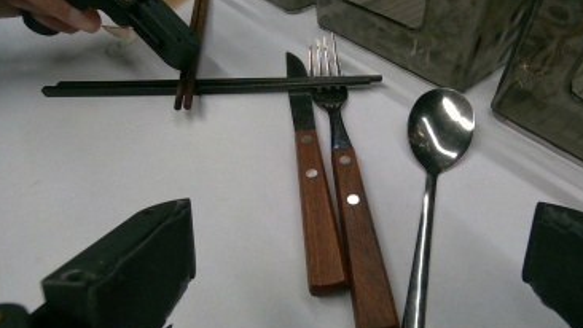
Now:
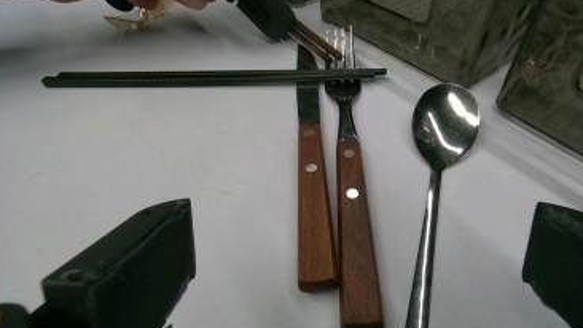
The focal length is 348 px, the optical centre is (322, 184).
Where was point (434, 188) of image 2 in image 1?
[429, 193]
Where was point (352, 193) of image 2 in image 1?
[353, 199]
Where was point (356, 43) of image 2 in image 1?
[352, 50]
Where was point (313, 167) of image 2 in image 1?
[313, 173]
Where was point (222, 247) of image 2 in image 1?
[219, 253]
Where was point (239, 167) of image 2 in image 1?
[236, 174]
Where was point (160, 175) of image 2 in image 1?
[157, 183]
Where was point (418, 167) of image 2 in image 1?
[414, 172]
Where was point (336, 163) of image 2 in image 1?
[333, 169]
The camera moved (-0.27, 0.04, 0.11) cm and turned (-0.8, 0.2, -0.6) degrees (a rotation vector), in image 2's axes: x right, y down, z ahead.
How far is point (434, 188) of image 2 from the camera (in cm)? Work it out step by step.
Same point in image 1: (429, 193)
Lens distortion: small
Without the rotation = (429, 193) rotated by (0.8, -0.2, 0.6) degrees = (428, 189)
Parallax in x = 428 − 434 = -6 px, too small to triangulate
Depth ≈ 17.2 cm
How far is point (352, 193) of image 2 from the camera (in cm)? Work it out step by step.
Same point in image 1: (353, 199)
Lens distortion: small
Without the rotation = (353, 199) rotated by (0.8, -0.2, 0.6) degrees = (352, 194)
Parallax in y = 194 − 193 = 1 px, too small to triangulate
Depth ≈ 16.2 cm
